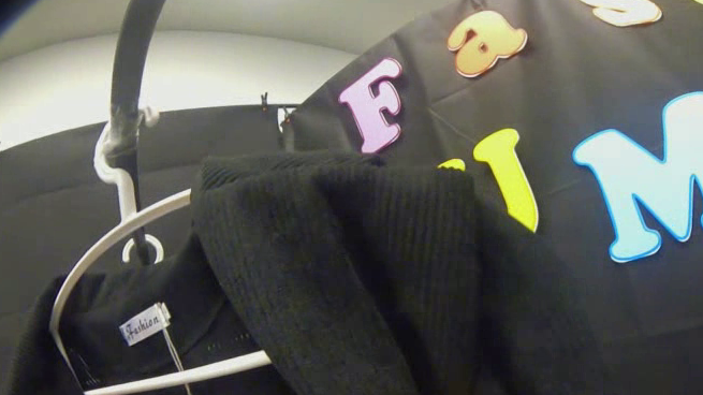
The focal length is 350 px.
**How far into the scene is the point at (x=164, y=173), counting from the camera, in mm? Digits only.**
1130

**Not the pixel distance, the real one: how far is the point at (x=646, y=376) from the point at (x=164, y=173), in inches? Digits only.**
59.6

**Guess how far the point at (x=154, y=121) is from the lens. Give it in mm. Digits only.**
181

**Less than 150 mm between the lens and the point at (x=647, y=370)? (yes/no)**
no

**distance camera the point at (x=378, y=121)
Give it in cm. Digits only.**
105.8

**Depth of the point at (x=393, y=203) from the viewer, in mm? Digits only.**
129

